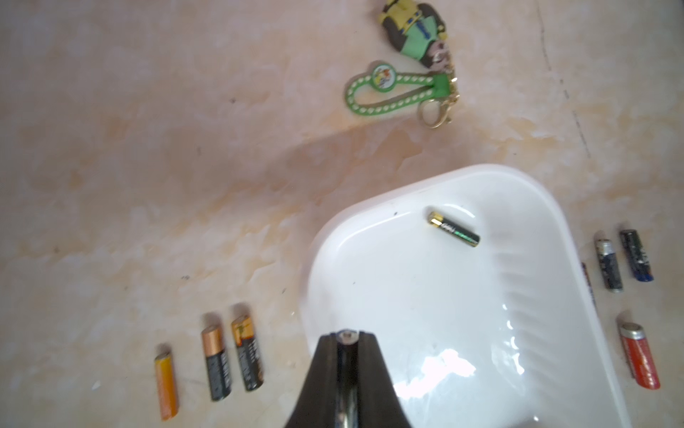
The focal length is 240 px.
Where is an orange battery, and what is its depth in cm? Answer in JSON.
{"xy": [162, 361], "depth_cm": 18.1}
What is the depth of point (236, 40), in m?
0.203
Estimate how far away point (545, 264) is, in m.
0.158
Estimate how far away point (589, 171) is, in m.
0.218
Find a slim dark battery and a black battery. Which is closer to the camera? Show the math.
Slim dark battery: pixel (243, 327), depth ≈ 18.2 cm
Black battery: pixel (604, 245), depth ≈ 20.9 cm
Comparison: 18.2 < 20.9
Answer: slim dark battery
